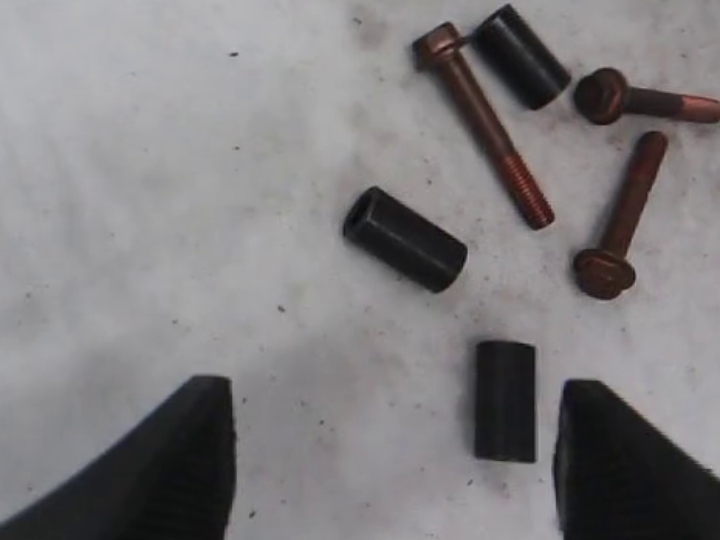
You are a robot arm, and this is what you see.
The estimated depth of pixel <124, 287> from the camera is 19 centimetres.
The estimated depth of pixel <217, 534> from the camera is 12 centimetres.
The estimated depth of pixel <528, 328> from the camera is 25 centimetres.
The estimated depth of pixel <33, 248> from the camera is 19 centimetres.
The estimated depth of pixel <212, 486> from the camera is 11 centimetres.
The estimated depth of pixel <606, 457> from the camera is 10 centimetres.
